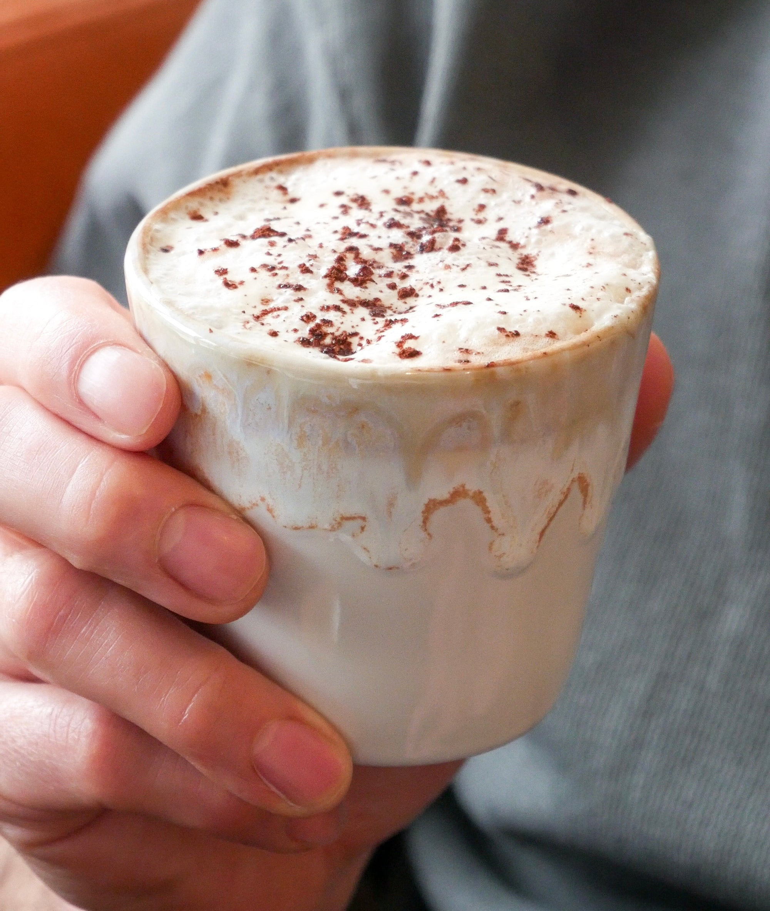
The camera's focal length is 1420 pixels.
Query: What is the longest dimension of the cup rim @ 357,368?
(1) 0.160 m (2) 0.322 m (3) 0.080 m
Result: (3)
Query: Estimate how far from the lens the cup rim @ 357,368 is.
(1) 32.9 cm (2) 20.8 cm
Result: (2)
